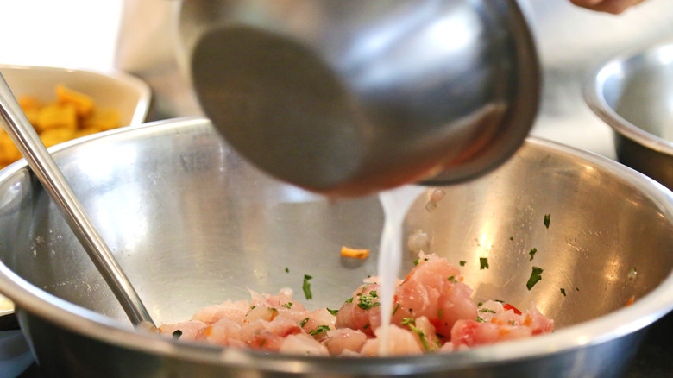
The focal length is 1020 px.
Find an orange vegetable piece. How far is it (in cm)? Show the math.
Location: (56, 117)
Opposite edges: (37, 120), (76, 115)
Apparent span = √((76 − 37)² + (120 − 115)²) = 39 px
Physical span ≈ 2.6 cm
Depth = focal length × physical span ÷ apparent span = 1020 × 2.6 ÷ 39 = 68.0 cm
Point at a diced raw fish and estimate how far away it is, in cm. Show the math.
Location: (344, 341)
Opposite edges: (323, 343), (366, 338)
Apparent span = √((366 − 323)² + (343 − 338)²) = 43 px
Physical span ≈ 1.7 cm
Depth = focal length × physical span ÷ apparent span = 1020 × 1.7 ÷ 43 = 40.3 cm
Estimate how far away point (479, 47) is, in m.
0.330
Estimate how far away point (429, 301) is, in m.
0.423
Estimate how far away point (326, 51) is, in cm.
31.8
